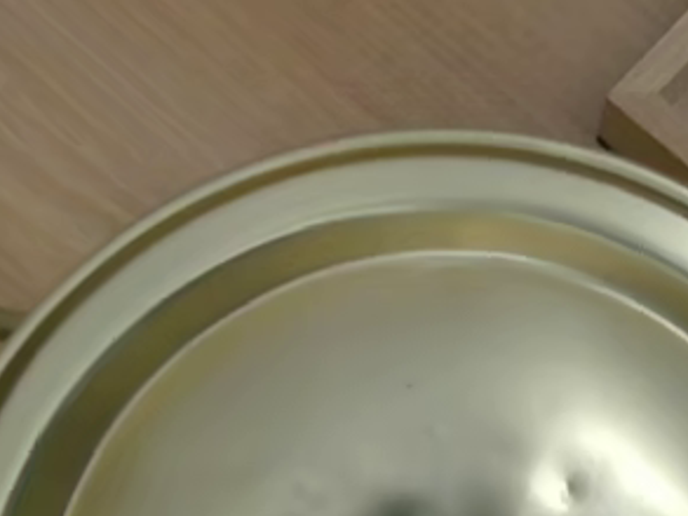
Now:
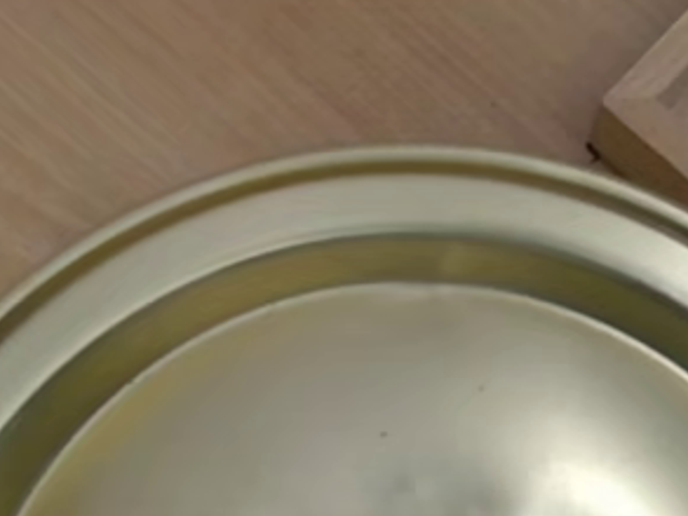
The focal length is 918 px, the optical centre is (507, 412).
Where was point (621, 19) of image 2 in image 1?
[628, 22]
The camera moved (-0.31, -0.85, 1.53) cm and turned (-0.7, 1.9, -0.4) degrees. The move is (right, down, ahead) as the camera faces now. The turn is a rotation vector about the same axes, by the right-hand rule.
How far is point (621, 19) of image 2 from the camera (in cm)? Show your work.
In image 1: (628, 22)
Lens distortion: small
Corrected for the turn = (628, 22) rotated by (0.7, -1.9, 0.4) degrees = (600, 11)
Disparity in x = 600 - 621 = -21 px
Pixels from centre = 600 - 507 = 93 px
Depth = (focal length · move right - pixels from centre · move ahead) / disparity = (918 · (-0.31) - 93 · 1.53) / (-21) = (-284.58 - 142.29) / (-21) = -426.87 / (-21) = 20.3 cm
